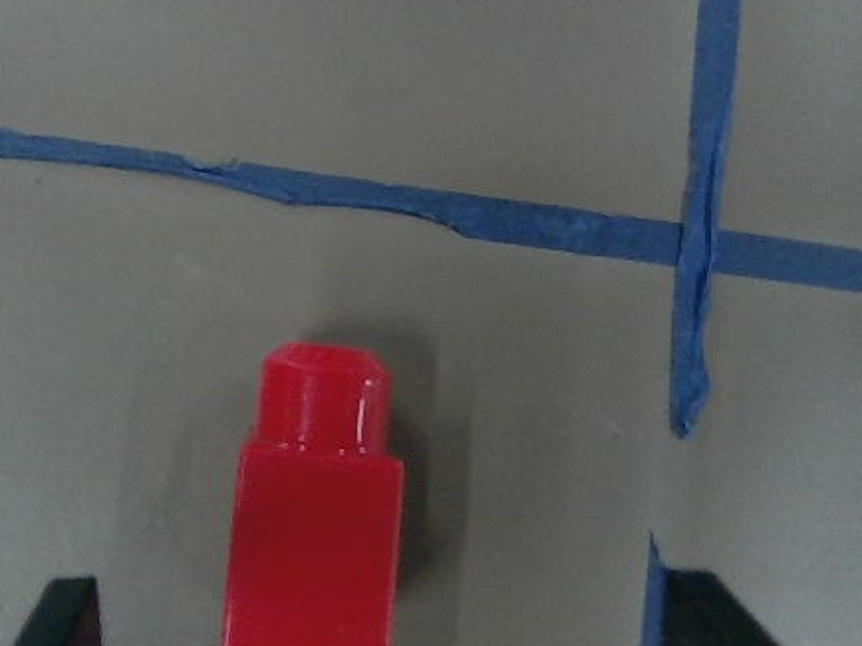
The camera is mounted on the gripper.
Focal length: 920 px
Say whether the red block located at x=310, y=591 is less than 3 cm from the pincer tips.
Yes
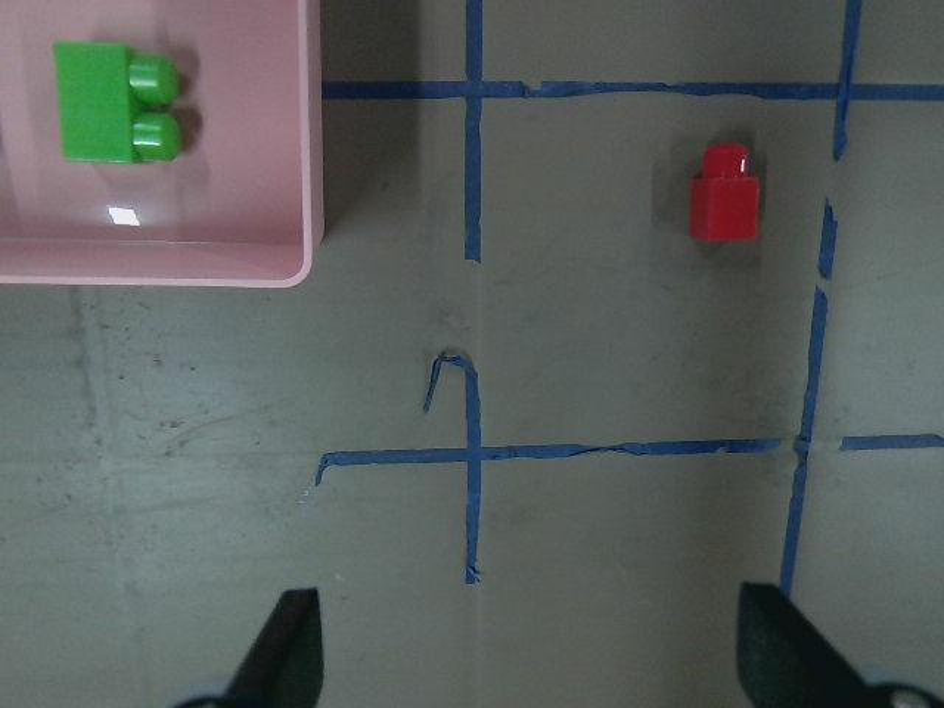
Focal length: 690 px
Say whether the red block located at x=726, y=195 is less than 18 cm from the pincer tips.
No
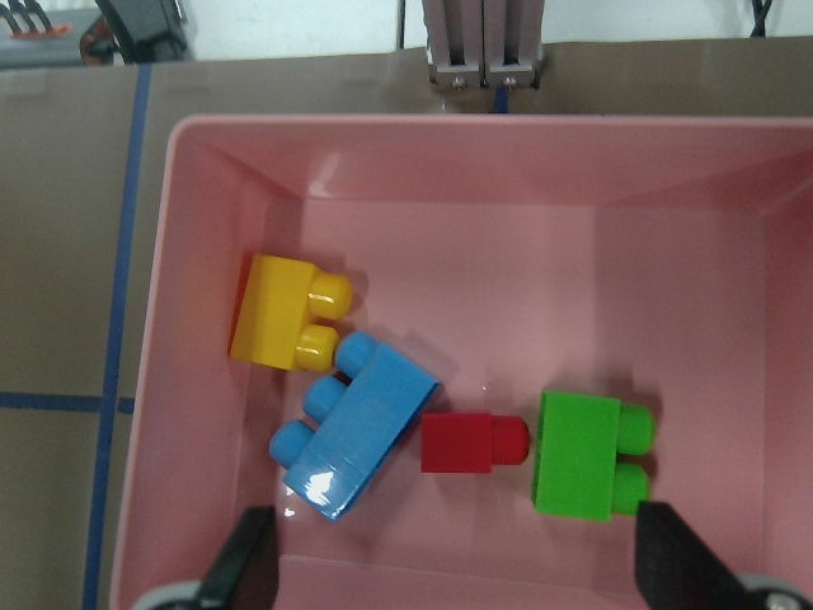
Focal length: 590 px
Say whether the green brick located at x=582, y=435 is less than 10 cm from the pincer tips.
No
